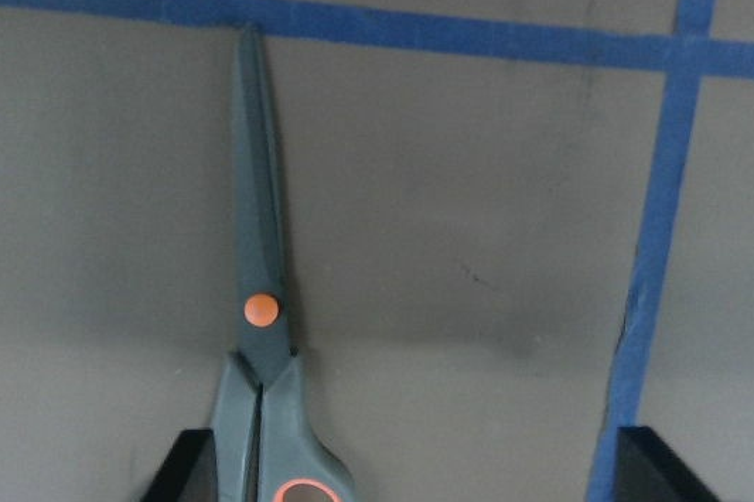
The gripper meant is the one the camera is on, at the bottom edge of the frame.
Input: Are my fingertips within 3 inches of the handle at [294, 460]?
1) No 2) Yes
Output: 2
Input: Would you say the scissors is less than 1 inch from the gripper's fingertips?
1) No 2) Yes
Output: 1
